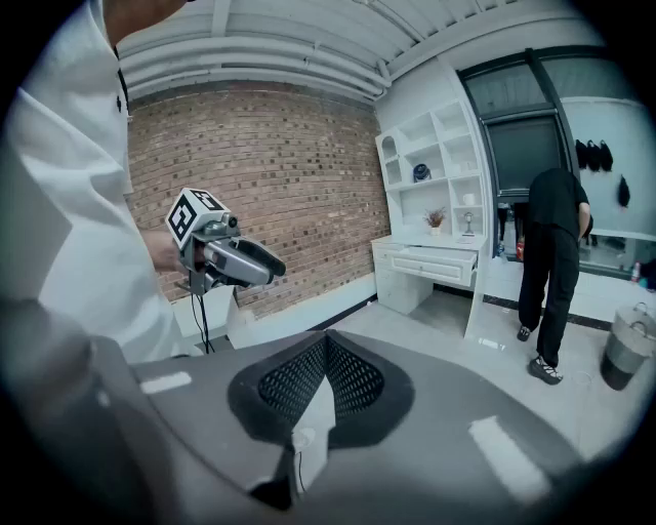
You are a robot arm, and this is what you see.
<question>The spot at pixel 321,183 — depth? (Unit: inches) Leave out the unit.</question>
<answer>53.5</answer>
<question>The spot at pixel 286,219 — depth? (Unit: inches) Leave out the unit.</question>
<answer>49.0</answer>
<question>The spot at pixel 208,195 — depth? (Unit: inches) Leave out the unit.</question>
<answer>8.4</answer>
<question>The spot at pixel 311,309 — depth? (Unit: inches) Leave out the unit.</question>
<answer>56.8</answer>
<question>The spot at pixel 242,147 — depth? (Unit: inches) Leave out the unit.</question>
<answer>38.3</answer>
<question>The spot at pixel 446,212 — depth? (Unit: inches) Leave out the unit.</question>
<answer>53.4</answer>
